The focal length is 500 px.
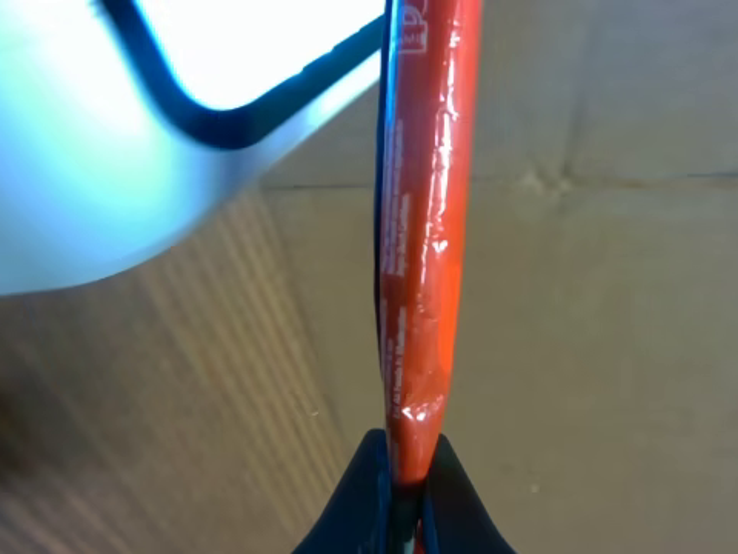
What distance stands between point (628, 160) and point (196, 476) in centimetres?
18.0

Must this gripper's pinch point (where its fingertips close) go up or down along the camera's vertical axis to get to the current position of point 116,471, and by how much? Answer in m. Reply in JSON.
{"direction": "down", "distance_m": 0.018}

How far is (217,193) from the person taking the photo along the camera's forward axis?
0.280 feet

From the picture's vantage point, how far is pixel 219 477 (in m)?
0.18

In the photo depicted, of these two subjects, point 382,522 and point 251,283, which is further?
point 251,283

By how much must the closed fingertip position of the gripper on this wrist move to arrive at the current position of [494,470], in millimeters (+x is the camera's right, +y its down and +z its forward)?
(63, 75, 183)

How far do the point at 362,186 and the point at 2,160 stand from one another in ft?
0.48

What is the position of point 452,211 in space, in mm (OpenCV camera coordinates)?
(12, -9, 67)

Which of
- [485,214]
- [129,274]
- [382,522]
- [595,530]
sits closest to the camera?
[382,522]

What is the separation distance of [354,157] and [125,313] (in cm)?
10.0

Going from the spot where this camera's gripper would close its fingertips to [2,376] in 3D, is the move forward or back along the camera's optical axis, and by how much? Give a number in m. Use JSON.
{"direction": "forward", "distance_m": 0.019}

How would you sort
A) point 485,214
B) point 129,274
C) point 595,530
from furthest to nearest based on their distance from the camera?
1. point 595,530
2. point 485,214
3. point 129,274

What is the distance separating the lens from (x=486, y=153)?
0.18m

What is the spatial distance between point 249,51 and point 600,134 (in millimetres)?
128

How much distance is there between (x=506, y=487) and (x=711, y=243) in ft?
0.59

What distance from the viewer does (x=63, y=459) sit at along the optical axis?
12.7 cm

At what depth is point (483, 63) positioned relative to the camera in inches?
6.42

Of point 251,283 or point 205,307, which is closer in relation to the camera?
point 205,307

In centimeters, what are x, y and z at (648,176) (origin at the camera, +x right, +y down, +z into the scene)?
(9.7, -3.5, 16.5)

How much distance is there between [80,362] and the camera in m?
0.13

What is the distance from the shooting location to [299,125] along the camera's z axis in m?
0.10

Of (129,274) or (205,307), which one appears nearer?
(129,274)

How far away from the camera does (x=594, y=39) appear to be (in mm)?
148

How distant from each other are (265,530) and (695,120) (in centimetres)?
22.1

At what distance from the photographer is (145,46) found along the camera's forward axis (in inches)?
2.66

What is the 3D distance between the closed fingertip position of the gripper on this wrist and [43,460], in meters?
0.09

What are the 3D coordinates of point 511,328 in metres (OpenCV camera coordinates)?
(0.064, 0.023, 0.220)
